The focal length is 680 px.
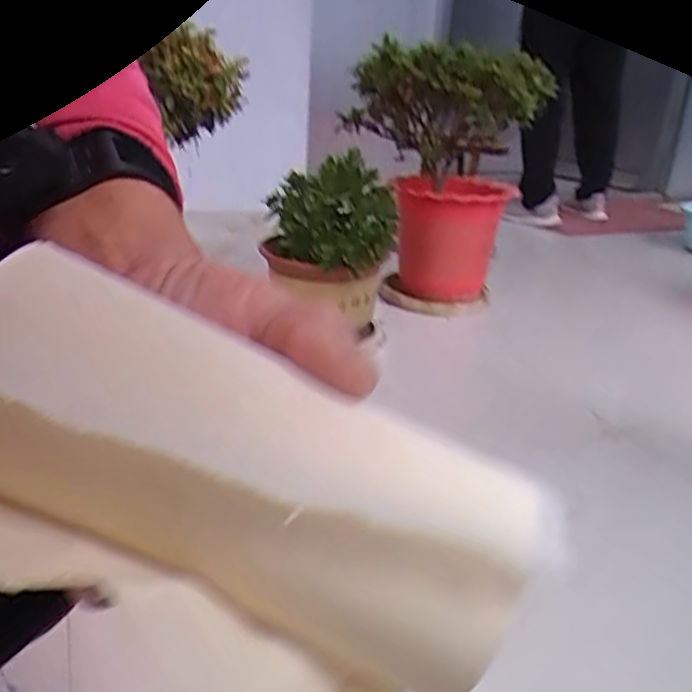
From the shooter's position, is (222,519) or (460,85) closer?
(222,519)

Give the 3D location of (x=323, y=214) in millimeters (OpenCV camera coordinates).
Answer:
(-38, -221, 1145)

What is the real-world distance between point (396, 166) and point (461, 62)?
0.307 meters

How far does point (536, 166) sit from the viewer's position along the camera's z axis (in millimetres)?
2139

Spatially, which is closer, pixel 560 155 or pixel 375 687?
pixel 375 687

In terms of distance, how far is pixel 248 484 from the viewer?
0.472 ft

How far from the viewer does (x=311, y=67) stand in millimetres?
2148

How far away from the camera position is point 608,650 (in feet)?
4.623

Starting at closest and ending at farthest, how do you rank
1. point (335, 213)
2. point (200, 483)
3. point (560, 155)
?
1. point (200, 483)
2. point (335, 213)
3. point (560, 155)

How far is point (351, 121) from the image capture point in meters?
1.417

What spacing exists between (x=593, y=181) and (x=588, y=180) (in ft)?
0.053

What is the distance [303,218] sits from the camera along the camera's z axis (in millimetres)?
1153

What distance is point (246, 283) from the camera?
0.217 m

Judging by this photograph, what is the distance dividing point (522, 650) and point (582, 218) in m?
1.451

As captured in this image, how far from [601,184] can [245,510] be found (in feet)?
7.385

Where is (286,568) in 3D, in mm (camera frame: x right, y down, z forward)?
(-14, 51, 156)

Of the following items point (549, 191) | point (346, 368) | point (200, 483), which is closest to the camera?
point (200, 483)

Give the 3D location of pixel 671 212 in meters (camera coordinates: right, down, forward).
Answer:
(1.117, -0.458, 2.335)

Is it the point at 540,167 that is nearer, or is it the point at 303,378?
the point at 303,378

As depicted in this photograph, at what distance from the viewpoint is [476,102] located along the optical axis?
3.902 ft

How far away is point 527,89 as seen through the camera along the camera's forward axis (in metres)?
1.204

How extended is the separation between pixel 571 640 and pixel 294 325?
1.515 meters

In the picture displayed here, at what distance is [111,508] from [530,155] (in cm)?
213.6
